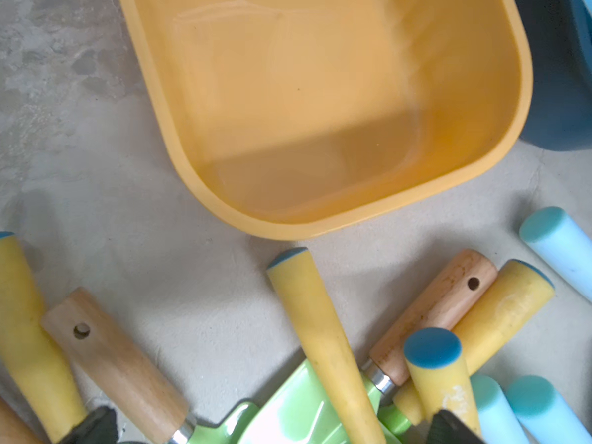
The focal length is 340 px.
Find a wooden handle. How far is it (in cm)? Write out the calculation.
Position in the image: (81, 327)
Edge pixels: (60, 303), (175, 431)
Size in pixels = √((175 - 60)² + (431 - 303)²) = 172 px
Actual size ≈ 7.7 cm
Depth = focal length · actual size / size in pixels = 340 · 7.7 / 172 = 15.2 cm
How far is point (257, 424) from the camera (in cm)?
17.4
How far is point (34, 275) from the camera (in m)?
0.18
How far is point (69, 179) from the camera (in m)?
0.18
